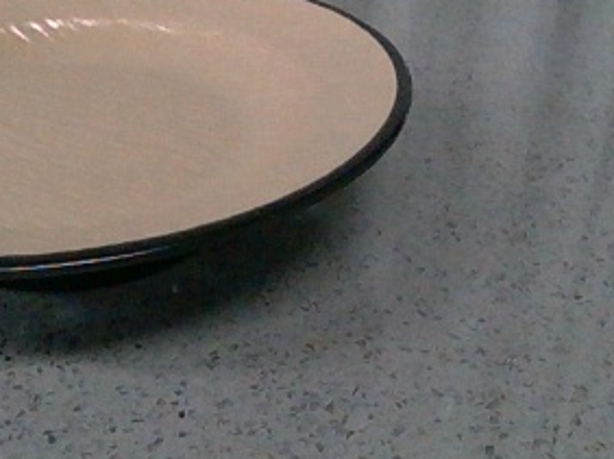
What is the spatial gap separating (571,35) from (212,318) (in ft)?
1.01

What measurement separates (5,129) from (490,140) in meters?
0.19

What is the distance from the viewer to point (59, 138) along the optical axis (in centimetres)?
30.1

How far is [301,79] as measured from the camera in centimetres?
30.0

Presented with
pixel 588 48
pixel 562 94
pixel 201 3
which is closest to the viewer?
pixel 201 3

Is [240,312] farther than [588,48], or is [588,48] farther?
[588,48]

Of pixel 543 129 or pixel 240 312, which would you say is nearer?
pixel 240 312

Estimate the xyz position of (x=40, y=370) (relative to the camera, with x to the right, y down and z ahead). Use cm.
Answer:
(-7.0, 3.7, 22.4)

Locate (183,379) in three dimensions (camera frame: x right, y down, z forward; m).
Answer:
(-0.032, 0.039, 0.225)

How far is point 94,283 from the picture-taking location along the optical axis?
256 mm

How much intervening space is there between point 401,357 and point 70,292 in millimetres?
97

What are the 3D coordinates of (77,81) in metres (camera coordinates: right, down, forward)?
(-0.090, -0.058, 0.333)

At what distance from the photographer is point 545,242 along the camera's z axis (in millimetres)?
291

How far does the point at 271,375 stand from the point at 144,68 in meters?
0.16

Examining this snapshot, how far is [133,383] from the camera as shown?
22.2 centimetres

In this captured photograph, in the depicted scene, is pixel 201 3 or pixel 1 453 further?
pixel 201 3

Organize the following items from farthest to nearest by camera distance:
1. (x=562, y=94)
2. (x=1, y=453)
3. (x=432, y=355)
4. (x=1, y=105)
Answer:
1. (x=562, y=94)
2. (x=1, y=105)
3. (x=432, y=355)
4. (x=1, y=453)

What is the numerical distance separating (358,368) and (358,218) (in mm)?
77

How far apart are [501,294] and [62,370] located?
0.425 feet

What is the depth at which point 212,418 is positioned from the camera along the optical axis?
0.699 feet

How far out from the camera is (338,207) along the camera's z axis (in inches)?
11.90

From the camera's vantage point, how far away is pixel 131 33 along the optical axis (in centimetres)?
34.8

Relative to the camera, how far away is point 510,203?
0.31 m
